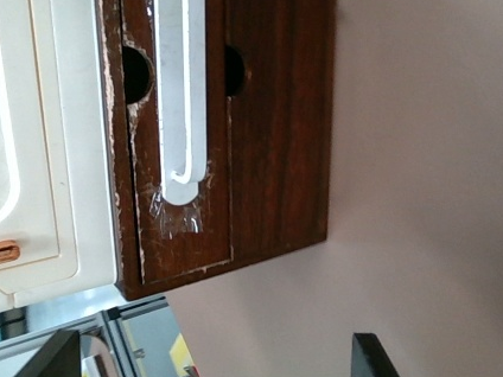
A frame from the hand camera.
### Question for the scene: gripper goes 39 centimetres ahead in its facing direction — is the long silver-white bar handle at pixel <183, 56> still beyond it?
Nope.

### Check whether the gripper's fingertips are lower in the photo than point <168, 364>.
Nope.

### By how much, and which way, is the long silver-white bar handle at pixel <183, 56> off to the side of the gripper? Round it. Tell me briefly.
Roughly 3 centimetres left.

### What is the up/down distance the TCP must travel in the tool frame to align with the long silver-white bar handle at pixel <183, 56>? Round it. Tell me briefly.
10 centimetres up in the wrist view.

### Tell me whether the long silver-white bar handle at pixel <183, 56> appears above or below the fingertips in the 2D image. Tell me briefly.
In the 2D image, the long silver-white bar handle at pixel <183, 56> is above the fingertips.

